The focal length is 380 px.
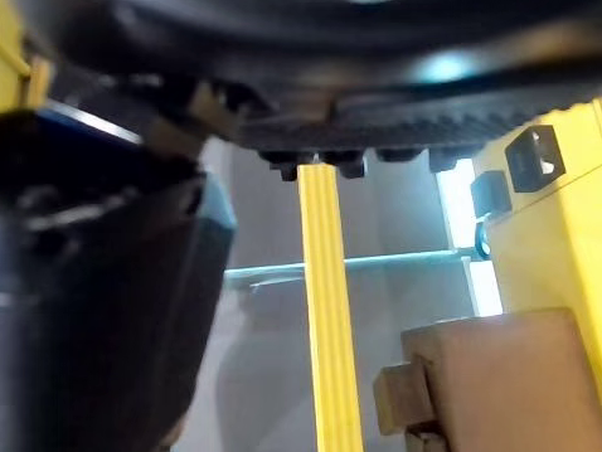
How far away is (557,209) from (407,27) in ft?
2.751

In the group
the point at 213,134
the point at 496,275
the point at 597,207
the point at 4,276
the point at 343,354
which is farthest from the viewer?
the point at 496,275

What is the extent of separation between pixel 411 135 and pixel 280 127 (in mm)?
24

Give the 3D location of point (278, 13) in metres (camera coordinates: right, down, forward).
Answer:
(-0.003, -0.025, 0.045)

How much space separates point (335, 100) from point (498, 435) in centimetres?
77.2

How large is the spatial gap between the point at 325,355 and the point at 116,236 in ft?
1.499

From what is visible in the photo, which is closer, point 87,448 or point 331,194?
point 87,448

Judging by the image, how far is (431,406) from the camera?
690mm

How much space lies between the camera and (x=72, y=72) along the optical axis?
5.4 cm

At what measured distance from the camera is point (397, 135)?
0.068m

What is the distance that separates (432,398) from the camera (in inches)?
26.79

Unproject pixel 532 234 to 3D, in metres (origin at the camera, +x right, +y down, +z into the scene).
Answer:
(0.506, 0.021, 0.806)

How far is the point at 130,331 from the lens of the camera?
54 millimetres

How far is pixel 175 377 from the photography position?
6.6 centimetres

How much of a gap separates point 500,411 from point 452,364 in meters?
0.113

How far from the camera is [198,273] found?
6.4 cm

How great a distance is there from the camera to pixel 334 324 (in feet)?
1.585

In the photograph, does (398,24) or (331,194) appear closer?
(398,24)

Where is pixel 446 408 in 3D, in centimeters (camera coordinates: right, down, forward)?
(25.4, 32.0, 64.8)

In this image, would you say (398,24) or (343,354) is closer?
(398,24)

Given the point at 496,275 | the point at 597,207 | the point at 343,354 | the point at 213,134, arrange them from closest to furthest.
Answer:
the point at 213,134, the point at 343,354, the point at 597,207, the point at 496,275

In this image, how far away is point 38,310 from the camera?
0.043 m

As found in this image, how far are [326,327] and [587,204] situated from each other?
53.3cm
